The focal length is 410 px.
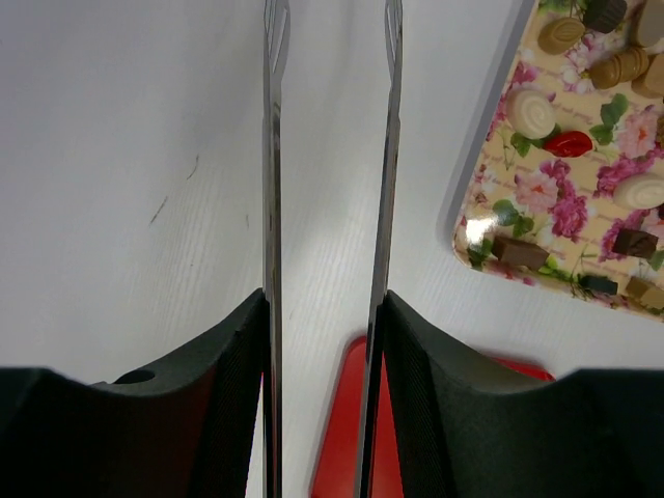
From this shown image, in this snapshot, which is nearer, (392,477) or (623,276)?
(623,276)

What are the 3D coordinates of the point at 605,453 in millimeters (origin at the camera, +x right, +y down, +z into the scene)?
(22, 16, 32)

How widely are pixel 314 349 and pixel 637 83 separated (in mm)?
307

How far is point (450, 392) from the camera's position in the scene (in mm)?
63

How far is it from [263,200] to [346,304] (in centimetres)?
10.3

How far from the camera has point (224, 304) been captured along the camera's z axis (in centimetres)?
31.8

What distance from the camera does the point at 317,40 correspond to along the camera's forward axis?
0.277 metres

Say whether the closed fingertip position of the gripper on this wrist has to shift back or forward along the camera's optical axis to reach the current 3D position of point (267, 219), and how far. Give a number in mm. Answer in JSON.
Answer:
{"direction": "forward", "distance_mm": 154}

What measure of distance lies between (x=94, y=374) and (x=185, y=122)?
214 millimetres

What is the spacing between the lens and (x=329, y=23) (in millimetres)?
275

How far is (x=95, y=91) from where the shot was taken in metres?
0.277

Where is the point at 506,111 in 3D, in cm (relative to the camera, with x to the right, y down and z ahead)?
(12.3, -9.9, 28.7)

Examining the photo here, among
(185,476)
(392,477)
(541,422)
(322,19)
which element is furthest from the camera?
(392,477)

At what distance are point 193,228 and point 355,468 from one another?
246 millimetres

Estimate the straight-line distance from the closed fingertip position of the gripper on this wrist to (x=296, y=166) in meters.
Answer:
0.168

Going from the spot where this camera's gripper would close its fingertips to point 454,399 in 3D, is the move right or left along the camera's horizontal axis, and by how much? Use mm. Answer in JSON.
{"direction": "right", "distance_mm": 21}

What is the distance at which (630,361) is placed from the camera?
0.349 metres

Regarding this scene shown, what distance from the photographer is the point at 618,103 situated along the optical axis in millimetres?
292

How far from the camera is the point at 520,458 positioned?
0.150 feet

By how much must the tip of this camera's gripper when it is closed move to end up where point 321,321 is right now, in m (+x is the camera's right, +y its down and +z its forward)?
(-0.006, 0.037, 0.176)

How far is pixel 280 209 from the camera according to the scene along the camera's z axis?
30.2 cm

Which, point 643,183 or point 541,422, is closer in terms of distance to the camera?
point 541,422

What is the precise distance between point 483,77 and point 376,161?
0.315 feet

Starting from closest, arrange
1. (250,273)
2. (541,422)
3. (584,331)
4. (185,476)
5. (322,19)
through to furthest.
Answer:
(541,422)
(185,476)
(322,19)
(250,273)
(584,331)

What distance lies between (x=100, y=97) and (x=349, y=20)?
0.179 m

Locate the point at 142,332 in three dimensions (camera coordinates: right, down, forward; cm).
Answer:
(-15.1, 6.4, 32.1)

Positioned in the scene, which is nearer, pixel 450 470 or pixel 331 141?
pixel 450 470
